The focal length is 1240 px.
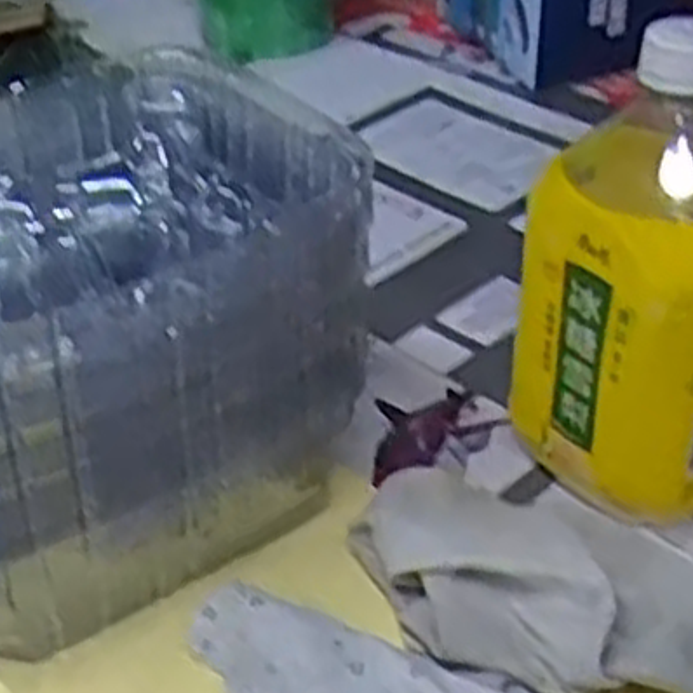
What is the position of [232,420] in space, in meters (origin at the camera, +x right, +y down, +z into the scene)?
(-0.044, 0.029, 0.479)

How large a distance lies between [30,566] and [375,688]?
135 mm

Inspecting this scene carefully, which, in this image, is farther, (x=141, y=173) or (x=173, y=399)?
(x=141, y=173)

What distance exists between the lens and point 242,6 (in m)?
0.95

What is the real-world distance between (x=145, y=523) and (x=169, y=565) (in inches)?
1.33

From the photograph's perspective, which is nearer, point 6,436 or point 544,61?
point 6,436

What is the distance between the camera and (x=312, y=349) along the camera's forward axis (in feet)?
1.62

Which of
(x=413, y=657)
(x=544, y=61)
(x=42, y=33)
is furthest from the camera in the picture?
(x=42, y=33)

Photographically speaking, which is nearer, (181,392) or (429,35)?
(181,392)

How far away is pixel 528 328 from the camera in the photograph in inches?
21.33

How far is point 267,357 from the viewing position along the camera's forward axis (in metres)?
0.48

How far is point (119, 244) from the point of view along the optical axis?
0.51m

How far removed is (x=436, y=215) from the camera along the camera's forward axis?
29.93 inches

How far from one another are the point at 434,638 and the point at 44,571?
0.15 metres

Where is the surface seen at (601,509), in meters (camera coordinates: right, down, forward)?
(0.108, 0.070, 0.549)

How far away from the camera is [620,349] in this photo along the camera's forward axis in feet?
1.64

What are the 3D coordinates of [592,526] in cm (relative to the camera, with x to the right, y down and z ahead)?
(10.2, 7.6, 53.7)

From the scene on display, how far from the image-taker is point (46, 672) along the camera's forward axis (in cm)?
47.7

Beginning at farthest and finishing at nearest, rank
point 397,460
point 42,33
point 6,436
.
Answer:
point 42,33, point 397,460, point 6,436

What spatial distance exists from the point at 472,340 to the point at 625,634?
0.21 m

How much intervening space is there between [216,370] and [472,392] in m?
0.20

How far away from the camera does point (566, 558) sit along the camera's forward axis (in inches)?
19.36

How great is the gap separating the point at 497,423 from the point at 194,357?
7.90 inches
